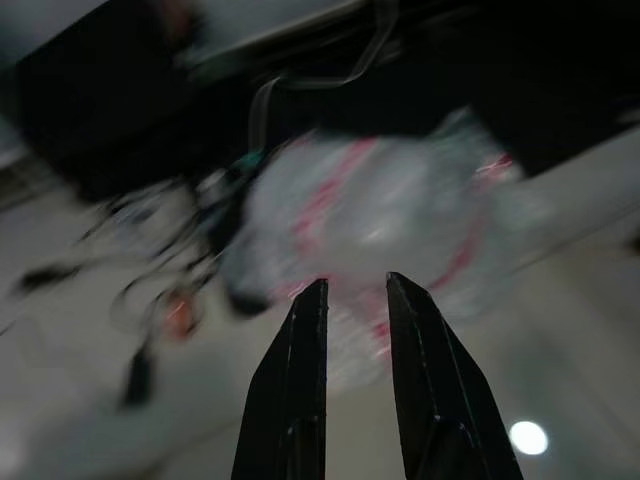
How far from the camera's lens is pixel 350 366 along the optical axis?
81.9 centimetres

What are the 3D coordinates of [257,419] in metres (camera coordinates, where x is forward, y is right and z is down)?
(0.069, -0.011, 0.030)

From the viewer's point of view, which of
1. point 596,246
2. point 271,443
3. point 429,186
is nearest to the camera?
point 271,443

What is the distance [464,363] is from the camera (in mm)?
78

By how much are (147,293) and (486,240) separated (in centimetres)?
78.8

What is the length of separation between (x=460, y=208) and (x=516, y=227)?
0.905 ft

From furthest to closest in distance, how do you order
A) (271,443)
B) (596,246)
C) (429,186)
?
(596,246)
(429,186)
(271,443)

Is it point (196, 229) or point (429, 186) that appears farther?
point (196, 229)

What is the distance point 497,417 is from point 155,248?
109.4 centimetres

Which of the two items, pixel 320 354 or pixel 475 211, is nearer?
pixel 320 354

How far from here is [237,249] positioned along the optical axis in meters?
0.945

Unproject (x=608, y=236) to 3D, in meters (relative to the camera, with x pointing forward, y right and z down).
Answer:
(0.940, 0.654, -0.006)

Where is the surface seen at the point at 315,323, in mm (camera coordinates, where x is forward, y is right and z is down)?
(87, -2, 18)

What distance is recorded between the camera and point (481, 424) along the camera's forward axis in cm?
6.6

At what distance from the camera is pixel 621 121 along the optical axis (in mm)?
1064

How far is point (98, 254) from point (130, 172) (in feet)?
0.762

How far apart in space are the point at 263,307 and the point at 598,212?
818 millimetres

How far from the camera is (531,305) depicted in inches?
34.44

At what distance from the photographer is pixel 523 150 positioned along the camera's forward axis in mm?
1056

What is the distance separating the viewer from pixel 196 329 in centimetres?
93.1

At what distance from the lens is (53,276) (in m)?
1.052

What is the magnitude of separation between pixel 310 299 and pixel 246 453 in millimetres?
41

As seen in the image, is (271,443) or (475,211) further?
(475,211)
